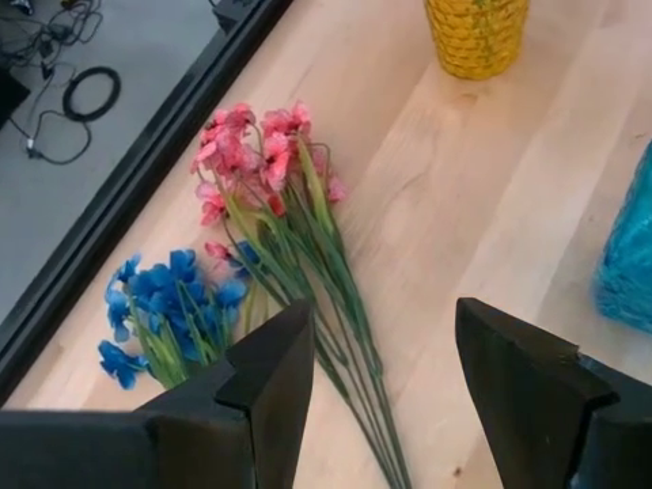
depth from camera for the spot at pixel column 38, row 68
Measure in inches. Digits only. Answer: 86
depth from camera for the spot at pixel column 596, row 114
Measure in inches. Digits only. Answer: 11
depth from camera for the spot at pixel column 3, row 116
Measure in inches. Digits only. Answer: 82
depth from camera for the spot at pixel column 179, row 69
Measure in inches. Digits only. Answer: 73
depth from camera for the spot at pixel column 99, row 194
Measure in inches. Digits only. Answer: 67
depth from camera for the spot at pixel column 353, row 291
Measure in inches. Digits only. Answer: 11
